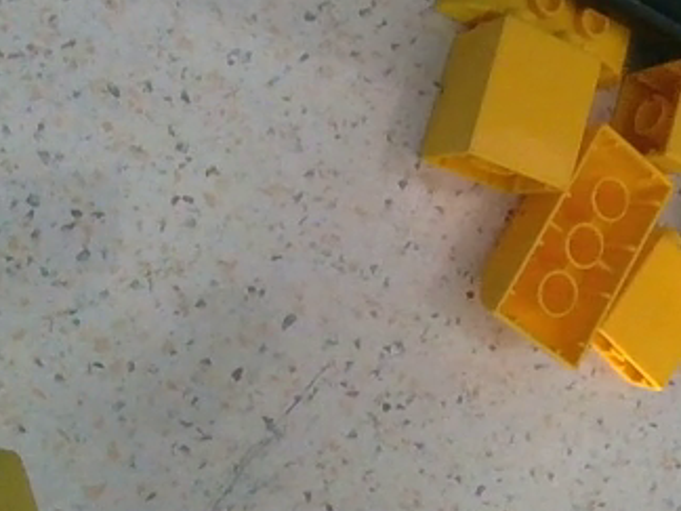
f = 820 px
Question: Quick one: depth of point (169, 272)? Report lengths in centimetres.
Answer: 21.1 centimeters

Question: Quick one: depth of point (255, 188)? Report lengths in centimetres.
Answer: 21.7 centimeters

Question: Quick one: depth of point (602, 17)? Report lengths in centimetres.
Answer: 22.3 centimeters

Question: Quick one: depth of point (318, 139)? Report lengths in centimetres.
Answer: 22.2 centimeters

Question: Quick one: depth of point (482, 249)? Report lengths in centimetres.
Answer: 23.9 centimeters

